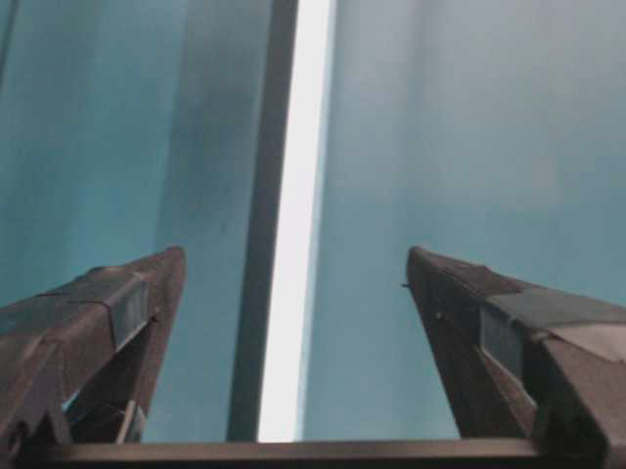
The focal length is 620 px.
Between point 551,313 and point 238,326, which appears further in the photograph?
point 238,326

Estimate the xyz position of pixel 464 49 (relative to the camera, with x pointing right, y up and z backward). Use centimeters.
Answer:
(10.2, 11.3, -38.8)

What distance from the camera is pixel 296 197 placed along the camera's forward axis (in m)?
0.37

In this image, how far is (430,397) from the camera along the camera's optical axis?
0.35m

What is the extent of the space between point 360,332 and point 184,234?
11.6 centimetres

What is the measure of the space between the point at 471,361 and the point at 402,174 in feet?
0.83

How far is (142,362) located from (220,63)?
0.28 meters

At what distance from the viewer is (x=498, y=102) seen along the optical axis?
1.246ft

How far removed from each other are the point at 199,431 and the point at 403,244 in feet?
0.51

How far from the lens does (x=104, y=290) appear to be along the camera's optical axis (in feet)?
0.38

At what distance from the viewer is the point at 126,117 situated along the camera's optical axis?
1.207ft

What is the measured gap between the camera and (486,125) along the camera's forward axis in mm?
377

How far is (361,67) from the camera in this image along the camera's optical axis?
38.6 centimetres

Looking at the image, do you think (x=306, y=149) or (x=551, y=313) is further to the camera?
(x=306, y=149)

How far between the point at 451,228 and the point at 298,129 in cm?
10.8

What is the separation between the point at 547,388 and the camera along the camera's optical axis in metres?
0.09

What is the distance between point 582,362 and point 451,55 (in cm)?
33.1

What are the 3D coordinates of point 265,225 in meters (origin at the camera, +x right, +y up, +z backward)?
(-0.021, 0.003, -0.363)

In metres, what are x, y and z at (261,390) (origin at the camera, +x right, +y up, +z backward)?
(-0.022, -0.088, -0.343)

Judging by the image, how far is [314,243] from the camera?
366mm

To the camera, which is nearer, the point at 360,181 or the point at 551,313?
the point at 551,313
